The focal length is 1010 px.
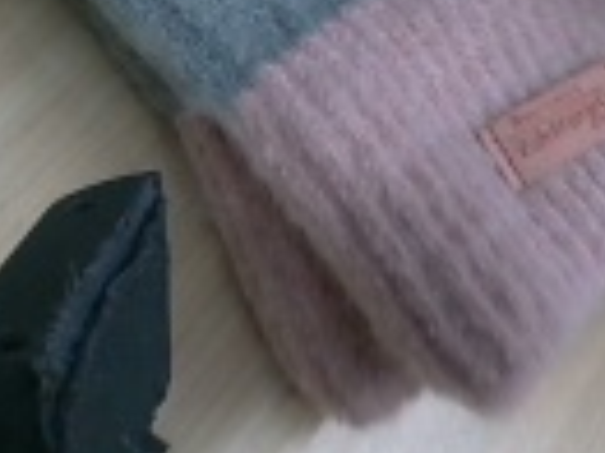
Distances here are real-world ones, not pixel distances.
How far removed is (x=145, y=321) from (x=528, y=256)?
6.5 cm

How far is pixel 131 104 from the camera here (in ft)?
0.495

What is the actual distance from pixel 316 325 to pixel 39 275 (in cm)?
5.9

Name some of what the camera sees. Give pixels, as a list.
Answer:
- small orange label (574, 117)

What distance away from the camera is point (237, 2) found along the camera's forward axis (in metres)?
0.146

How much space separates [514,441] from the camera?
166 mm

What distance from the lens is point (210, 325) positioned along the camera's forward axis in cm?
14.7

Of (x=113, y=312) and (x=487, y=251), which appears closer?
(x=113, y=312)

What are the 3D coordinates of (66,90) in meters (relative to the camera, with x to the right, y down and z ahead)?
(-0.034, -0.020, 0.147)

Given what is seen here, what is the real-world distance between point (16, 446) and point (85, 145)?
7.9cm

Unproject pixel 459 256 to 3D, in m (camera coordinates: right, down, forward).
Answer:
(0.022, 0.004, 0.138)

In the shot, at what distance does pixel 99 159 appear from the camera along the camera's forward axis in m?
0.146

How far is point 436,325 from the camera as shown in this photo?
0.444ft

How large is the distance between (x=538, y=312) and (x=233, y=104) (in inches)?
2.00

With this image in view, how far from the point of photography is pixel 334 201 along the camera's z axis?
0.136 m

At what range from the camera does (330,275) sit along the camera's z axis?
0.138 meters
